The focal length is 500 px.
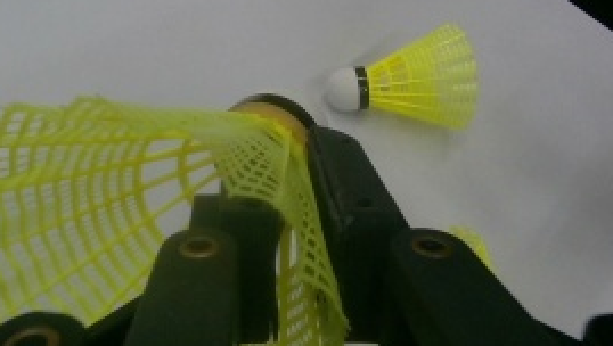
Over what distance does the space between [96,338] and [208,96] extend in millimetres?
238

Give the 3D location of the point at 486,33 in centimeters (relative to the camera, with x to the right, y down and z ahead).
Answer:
(14.0, -11.1, 40.4)

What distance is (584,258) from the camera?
0.314 metres

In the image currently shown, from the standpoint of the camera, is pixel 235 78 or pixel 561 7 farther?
pixel 561 7

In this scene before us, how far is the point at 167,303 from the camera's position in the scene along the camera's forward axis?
6.2 centimetres

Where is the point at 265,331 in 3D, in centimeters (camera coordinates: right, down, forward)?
(-0.7, 2.6, 8.3)

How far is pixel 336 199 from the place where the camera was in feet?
0.279

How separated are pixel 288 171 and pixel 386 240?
2.6 cm

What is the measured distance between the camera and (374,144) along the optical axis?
0.310 m

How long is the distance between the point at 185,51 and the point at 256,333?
9.91 inches

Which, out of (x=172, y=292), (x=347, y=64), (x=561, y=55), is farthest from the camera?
(x=561, y=55)

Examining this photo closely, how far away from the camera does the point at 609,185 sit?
1.154 ft

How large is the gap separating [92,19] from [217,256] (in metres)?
0.272

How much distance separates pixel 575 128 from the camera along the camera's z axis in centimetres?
37.2

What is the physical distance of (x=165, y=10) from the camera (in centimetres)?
31.4

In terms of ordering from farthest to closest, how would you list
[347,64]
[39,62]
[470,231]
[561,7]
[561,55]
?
1. [561,7]
2. [561,55]
3. [347,64]
4. [470,231]
5. [39,62]

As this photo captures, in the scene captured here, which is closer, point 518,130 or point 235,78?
point 235,78

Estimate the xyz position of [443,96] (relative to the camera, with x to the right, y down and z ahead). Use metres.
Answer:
(0.077, -0.044, 0.295)

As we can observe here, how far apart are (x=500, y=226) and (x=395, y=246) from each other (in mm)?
253

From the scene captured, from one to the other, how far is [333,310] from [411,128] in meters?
0.256

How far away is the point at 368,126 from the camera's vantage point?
12.46 inches

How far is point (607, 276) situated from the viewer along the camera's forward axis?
0.312 meters

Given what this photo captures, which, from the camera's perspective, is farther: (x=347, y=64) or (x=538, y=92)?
(x=538, y=92)
